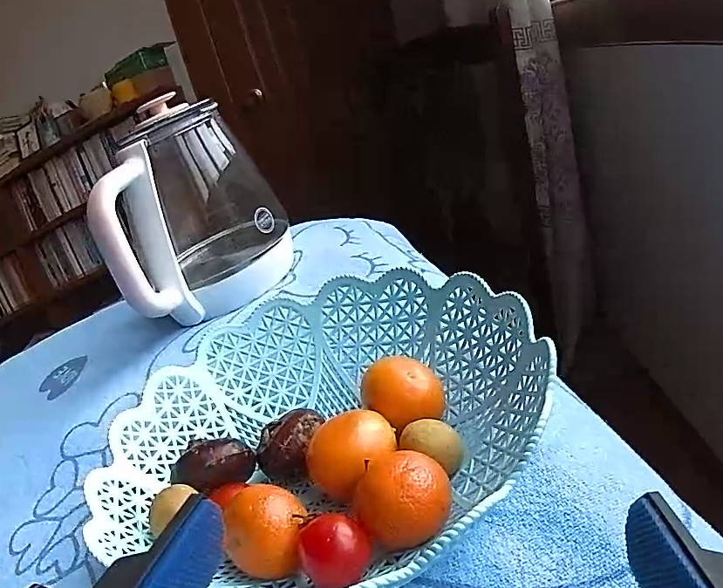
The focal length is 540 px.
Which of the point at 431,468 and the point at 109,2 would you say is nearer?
the point at 431,468

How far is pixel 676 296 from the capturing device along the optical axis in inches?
33.43

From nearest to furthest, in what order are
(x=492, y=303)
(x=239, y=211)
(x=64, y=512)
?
(x=492, y=303) < (x=64, y=512) < (x=239, y=211)

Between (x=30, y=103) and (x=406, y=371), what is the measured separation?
7.294 feet

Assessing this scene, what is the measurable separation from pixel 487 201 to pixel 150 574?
1.26m

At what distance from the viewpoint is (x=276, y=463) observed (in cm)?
23.8

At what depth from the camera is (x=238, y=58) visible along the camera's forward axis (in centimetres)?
185.7

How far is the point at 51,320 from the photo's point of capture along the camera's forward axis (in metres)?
2.03

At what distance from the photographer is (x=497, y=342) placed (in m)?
0.24

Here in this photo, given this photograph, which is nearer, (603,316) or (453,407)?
(453,407)

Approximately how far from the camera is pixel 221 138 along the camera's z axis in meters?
0.47

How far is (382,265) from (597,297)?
983 millimetres

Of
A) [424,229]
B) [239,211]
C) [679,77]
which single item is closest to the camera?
[239,211]

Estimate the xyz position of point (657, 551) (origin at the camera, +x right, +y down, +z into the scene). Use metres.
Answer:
(0.057, 0.049, 0.084)

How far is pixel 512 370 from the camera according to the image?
22.6 cm

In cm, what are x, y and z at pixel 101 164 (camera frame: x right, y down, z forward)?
(-98.2, -50.4, 181.6)

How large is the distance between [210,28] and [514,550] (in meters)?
2.07

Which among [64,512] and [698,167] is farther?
[698,167]

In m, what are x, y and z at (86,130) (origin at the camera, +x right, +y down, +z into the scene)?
(-1.014, -0.618, 1.726)

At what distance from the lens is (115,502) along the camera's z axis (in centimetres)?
21.4

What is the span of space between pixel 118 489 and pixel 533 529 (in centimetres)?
18.5

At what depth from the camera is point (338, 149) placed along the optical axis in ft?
6.58

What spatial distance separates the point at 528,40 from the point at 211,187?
2.714 ft
